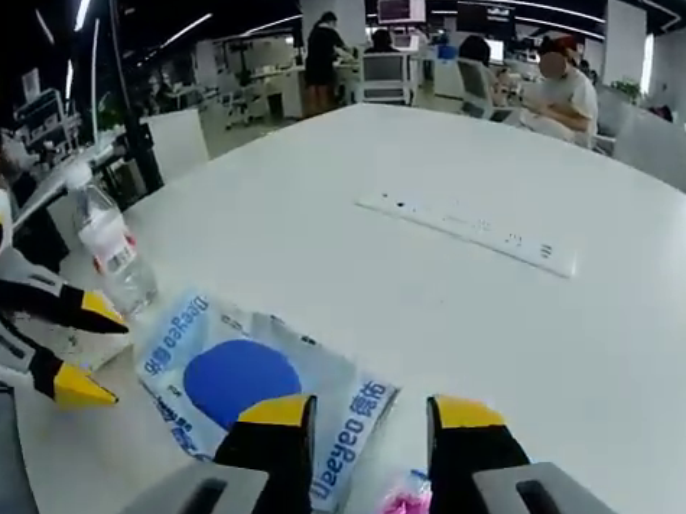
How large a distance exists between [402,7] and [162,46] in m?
4.261

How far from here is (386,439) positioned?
6.89 inches

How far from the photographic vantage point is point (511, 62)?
2.428 meters

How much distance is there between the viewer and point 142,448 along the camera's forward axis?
170 millimetres

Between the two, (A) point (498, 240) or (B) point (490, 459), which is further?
(A) point (498, 240)

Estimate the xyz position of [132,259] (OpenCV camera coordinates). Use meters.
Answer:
(-0.222, 0.001, 0.264)

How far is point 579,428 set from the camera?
0.145m

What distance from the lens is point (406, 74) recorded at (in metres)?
2.460

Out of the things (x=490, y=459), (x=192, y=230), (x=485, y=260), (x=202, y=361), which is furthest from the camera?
(x=192, y=230)

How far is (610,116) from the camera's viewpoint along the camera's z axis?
1396mm

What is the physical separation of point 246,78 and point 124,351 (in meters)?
5.525

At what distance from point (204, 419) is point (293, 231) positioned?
246 mm

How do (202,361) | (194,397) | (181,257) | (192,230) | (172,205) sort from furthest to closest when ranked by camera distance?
(172,205), (192,230), (181,257), (202,361), (194,397)

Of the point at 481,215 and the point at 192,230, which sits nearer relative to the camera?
the point at 481,215

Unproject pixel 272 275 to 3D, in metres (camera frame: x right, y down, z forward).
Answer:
(-0.075, 0.019, 0.319)

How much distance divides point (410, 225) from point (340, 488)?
0.961 ft

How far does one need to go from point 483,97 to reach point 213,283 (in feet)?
7.199

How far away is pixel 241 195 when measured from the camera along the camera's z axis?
0.483 meters

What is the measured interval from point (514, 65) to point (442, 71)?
2117 mm

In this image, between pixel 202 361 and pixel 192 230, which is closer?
pixel 202 361

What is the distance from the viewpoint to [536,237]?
320 millimetres

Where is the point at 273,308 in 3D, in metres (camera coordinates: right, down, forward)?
(-0.066, 0.048, 0.281)

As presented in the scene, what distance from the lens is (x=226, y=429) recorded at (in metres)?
0.183
